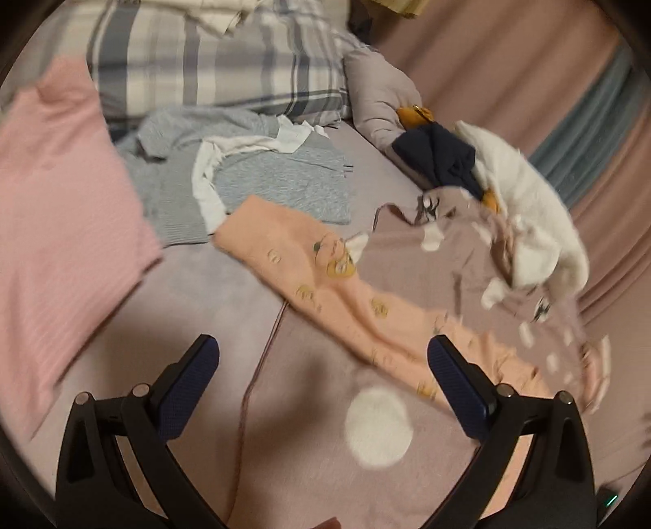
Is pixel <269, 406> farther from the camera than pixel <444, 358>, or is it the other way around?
Pixel <269, 406>.
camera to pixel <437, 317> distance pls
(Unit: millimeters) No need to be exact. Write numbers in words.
Two hundred seventy-two millimetres.
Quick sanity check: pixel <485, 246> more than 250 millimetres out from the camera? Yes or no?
Yes.
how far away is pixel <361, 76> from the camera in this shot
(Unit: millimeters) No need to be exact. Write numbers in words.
Four hundred eighty-three millimetres.
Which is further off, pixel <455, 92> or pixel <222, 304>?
Pixel <455, 92>.
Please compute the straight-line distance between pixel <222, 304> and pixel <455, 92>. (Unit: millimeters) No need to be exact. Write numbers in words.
One thousand three hundred seventy-eight millimetres.
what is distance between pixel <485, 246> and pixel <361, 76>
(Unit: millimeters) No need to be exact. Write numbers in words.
Four hundred ninety-one millimetres.
